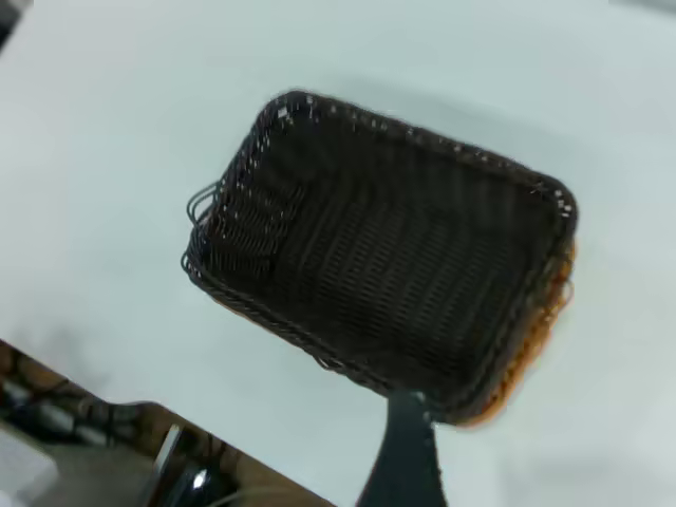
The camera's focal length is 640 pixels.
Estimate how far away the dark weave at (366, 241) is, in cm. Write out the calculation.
True size: about 30.6 cm
Edges: (223, 177), (533, 315)
Size in the image = sqrt((533 - 223)^2 + (315 - 177)^2) = 339 px
Distance = focal length * true size / size in the image = 640 * 30.6 / 339 = 57.8 cm
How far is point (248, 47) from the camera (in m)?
0.749
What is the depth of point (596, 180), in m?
0.607
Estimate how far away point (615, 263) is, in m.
0.585
